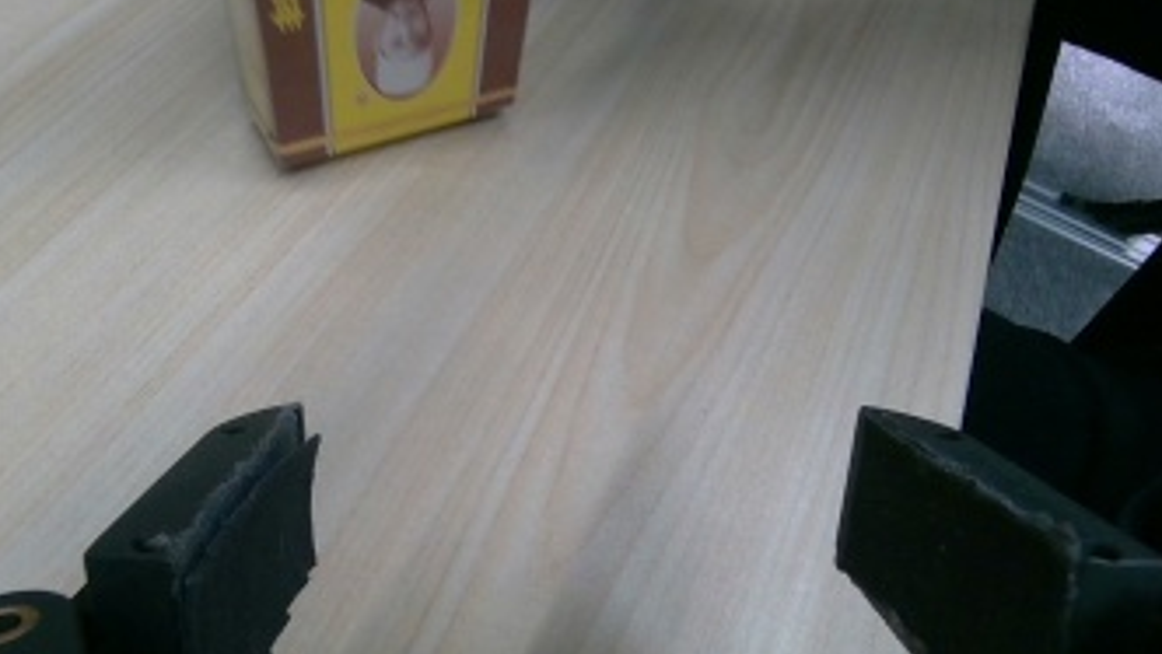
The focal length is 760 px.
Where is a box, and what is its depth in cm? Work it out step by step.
Location: (379, 64)
Opposite edges: (243, 76), (516, 76)
Apparent size = 516 − 243 = 273 px
Physical size ≈ 6.1 cm
Depth = focal length × physical size / apparent size = 760 × 6.1 / 273 = 17.0 cm
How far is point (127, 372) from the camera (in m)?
0.14
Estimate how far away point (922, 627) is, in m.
0.08
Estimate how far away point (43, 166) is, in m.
0.16
